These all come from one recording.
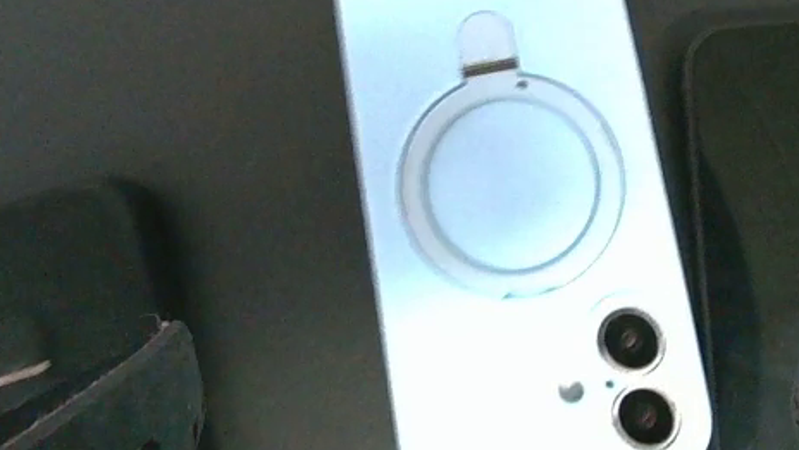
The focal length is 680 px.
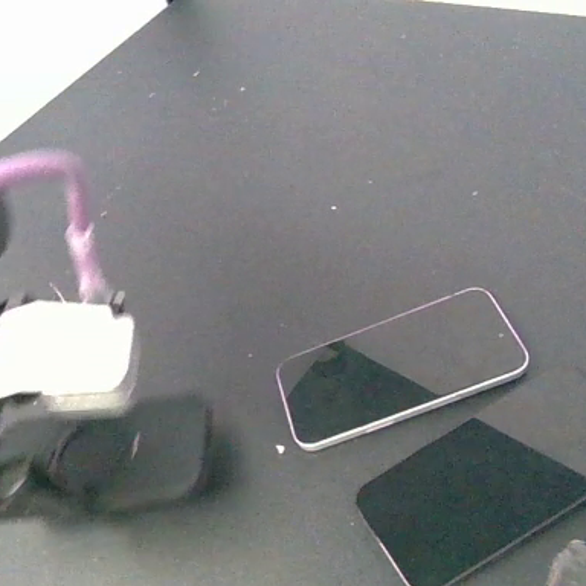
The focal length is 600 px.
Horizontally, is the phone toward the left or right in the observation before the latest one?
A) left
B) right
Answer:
B)
